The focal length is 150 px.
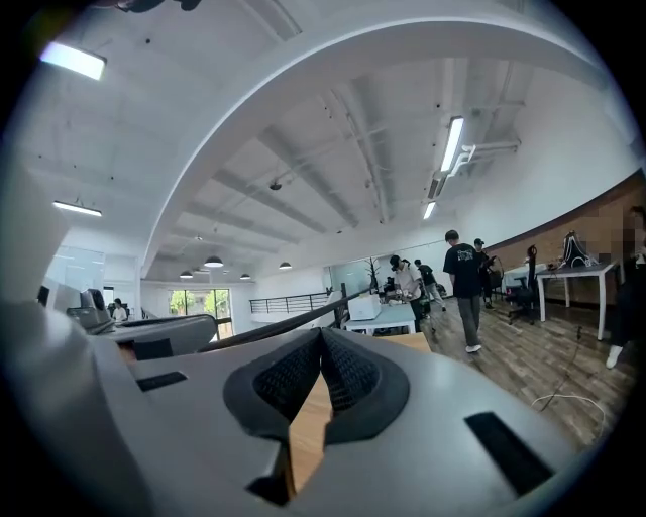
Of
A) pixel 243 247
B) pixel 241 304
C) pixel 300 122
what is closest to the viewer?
pixel 300 122

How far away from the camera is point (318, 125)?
6.341 feet

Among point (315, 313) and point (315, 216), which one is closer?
point (315, 313)

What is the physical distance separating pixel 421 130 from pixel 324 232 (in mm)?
4914

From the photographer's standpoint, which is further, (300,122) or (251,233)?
(251,233)

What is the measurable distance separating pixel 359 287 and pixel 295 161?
5.317 metres

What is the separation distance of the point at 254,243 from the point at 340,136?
5.580m

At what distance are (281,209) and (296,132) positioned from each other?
2352mm

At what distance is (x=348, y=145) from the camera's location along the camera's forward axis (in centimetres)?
237.6

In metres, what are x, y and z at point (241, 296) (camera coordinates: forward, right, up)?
(7.274, -4.279, -2.140)

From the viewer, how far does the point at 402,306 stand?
201.3 cm

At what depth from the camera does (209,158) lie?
0.790 m

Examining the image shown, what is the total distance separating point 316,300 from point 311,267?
150.6cm

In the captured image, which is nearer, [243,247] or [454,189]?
[454,189]

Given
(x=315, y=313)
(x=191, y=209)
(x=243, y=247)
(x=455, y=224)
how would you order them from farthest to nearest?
(x=243, y=247) > (x=455, y=224) > (x=191, y=209) > (x=315, y=313)

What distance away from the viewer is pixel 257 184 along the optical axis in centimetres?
312.1

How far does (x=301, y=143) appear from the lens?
7.383 feet

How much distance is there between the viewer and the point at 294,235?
6.527m

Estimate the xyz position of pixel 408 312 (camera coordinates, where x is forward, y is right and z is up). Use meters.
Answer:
(1.644, 1.024, -0.691)

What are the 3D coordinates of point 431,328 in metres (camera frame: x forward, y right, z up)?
(2.549, 2.195, -1.491)

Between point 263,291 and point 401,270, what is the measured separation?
722.2 cm

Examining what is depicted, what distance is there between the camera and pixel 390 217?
5330mm

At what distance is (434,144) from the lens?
84.05 inches
